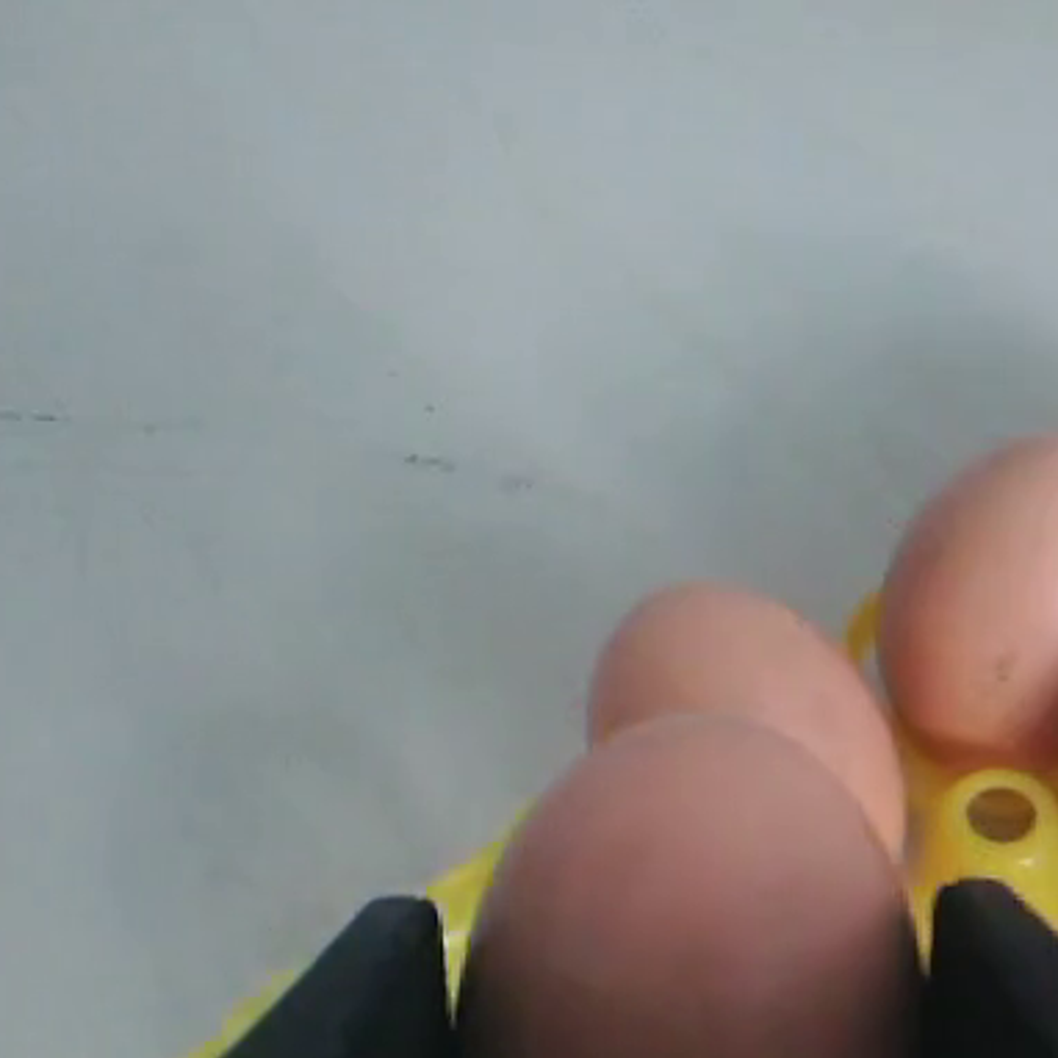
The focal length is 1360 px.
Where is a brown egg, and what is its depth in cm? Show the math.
Pixel: (691, 981)
Opposite edges: (458, 1021), (918, 1021)
Size in pixels = 918 - 458 = 460 px
Real size ≈ 3.7 cm
Distance from the camera = focal length * real size / size in pixels = 1360 * 3.7 / 460 = 10.9 cm
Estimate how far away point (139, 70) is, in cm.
46.2
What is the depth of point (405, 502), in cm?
32.0
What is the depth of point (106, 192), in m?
0.42
